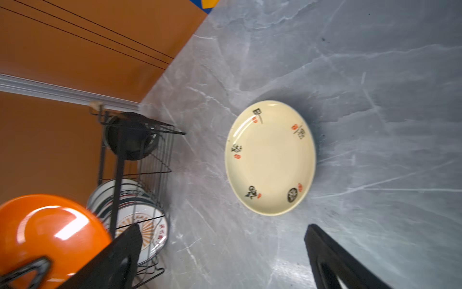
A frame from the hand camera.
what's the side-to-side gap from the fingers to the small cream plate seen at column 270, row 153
Right by 7.2cm.
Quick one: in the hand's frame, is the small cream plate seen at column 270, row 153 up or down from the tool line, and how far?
Down by 4.3cm.
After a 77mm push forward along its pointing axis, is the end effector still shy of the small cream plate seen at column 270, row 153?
Yes.
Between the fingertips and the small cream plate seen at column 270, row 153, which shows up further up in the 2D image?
The small cream plate seen at column 270, row 153.
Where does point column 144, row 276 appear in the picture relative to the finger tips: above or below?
Below.
